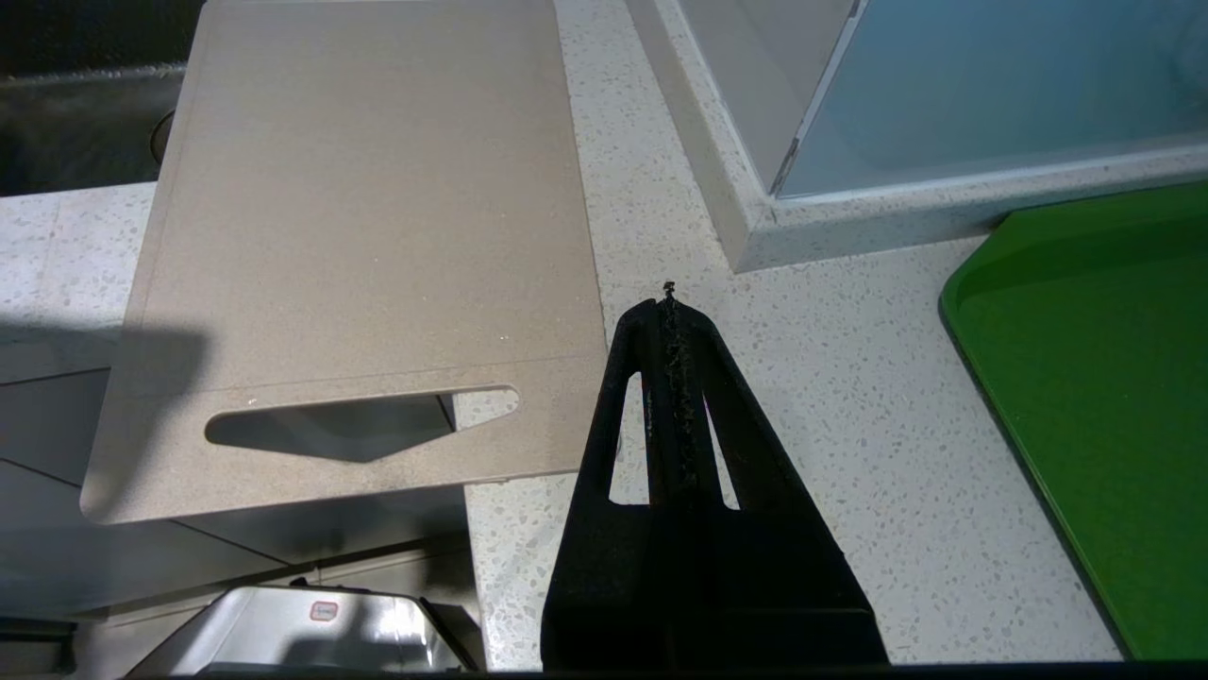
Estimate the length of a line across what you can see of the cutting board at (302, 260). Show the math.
Real size ≈ 25.1 cm
Endpoints: (139, 262), (593, 259)
Size in the image = sqrt((593 - 139)^2 + (262 - 259)^2) = 454 px
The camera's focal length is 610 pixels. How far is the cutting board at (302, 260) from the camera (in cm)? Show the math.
Depth = focal length * real size / size in the image = 610 * 25.1 / 454 = 33.7 cm
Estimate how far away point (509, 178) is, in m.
0.373
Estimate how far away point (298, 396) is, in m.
0.302
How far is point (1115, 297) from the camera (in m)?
0.363
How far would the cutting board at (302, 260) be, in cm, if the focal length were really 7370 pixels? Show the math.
Depth = focal length * real size / size in the image = 7370 * 25.1 / 454 = 407.5 cm
